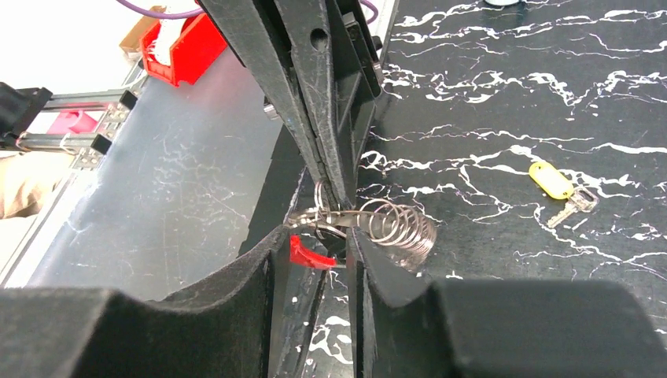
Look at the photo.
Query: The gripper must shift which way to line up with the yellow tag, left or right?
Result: Looks like right.
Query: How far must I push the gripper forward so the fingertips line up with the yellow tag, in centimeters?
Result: Approximately 14.5 centimeters.
